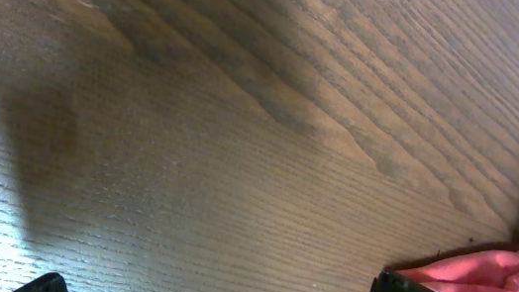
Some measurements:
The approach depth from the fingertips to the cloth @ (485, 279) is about 0.12 metres.
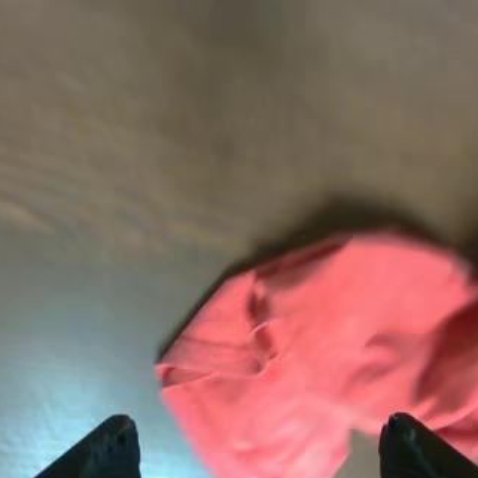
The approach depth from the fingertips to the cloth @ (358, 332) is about 0.20 metres.
